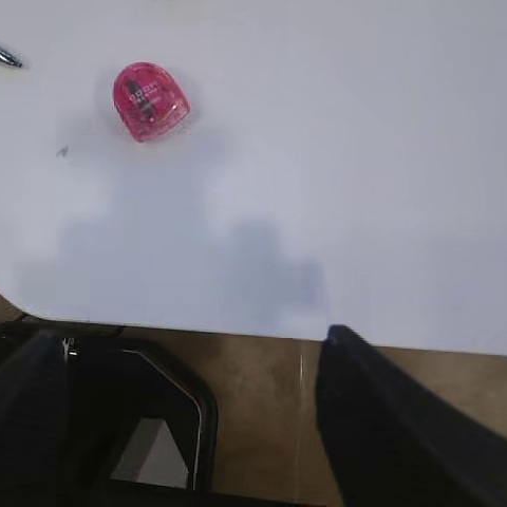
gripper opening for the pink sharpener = 1.4 inches
